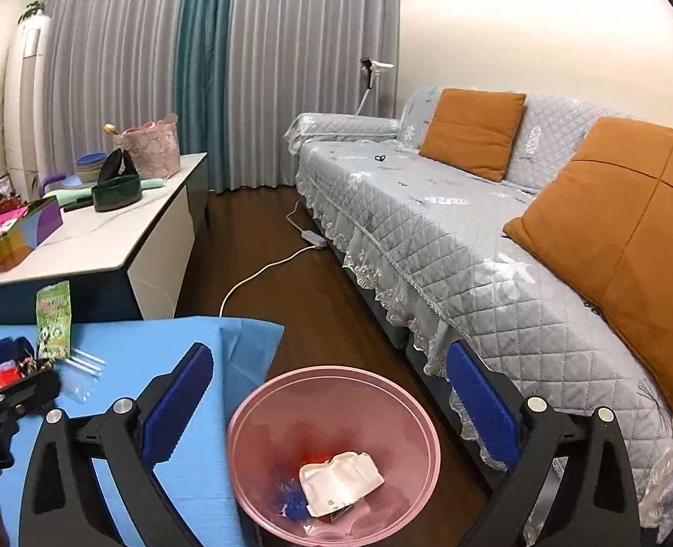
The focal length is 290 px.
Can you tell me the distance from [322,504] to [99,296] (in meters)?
0.480

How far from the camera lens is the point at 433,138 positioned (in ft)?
3.970

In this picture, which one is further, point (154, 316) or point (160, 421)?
point (154, 316)

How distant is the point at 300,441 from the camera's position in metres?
0.430

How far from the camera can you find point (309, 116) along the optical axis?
1528mm

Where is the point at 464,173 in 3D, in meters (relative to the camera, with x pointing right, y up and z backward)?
(0.512, 0.396, -1.021)

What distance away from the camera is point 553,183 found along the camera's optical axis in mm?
402

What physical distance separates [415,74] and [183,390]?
225.9cm

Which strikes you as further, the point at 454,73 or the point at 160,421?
the point at 454,73

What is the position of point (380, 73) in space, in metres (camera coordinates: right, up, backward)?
(0.351, 1.527, -1.803)

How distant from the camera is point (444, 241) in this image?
19.30 inches

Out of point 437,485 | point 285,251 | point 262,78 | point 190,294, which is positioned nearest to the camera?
point 437,485

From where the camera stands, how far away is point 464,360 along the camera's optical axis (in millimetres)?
95

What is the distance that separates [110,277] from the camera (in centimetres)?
33.0

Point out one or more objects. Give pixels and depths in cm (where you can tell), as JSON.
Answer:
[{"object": "grey quilted sofa", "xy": [446, 221], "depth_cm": 51.9}, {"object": "clear plastic bag", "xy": [78, 388]}, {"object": "pink basin", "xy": [333, 455], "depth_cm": 45.2}, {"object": "crushed white paper container", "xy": [340, 479], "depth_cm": 39.2}]

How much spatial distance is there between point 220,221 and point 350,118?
1.013m

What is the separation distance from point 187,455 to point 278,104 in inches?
86.08

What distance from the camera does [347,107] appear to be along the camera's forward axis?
2.019 meters
